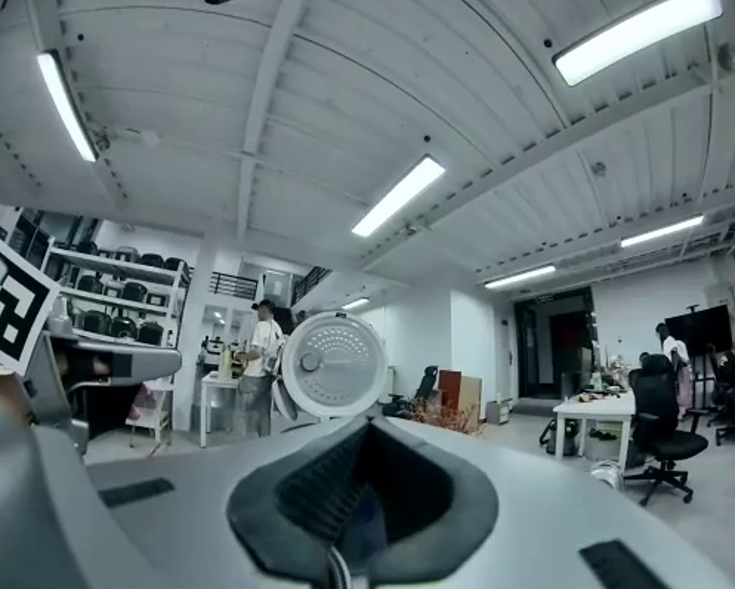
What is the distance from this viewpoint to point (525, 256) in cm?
317.5

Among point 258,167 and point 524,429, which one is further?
point 524,429

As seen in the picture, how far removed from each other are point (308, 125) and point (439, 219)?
1617mm

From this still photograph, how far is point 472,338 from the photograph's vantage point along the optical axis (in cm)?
365.1

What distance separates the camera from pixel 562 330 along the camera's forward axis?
3771 millimetres

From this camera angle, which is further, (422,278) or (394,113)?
(422,278)

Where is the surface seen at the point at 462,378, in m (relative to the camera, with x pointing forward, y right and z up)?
(3.047, 1.426, -1.249)

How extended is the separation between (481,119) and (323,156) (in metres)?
1.369

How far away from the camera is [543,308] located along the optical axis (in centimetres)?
421.1

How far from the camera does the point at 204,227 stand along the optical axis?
2.681 metres

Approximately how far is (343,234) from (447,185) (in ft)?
5.168

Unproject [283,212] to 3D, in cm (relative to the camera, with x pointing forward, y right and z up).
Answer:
(269.2, -107.6, 105.7)

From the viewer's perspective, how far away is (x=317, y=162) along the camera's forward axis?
6.346ft

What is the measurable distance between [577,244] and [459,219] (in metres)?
1.900

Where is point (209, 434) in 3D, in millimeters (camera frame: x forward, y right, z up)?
(2082, -1940, -1664)

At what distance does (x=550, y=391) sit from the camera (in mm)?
3674

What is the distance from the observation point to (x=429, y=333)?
12.381 ft

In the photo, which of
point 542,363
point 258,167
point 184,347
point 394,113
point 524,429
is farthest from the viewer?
point 542,363

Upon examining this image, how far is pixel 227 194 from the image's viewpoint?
7.634ft

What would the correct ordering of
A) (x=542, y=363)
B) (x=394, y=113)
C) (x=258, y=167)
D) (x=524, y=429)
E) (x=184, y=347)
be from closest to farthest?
(x=394, y=113)
(x=258, y=167)
(x=184, y=347)
(x=524, y=429)
(x=542, y=363)

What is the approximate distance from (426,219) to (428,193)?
0.379 m

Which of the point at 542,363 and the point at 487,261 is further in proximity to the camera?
the point at 542,363

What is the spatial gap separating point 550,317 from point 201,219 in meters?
6.701
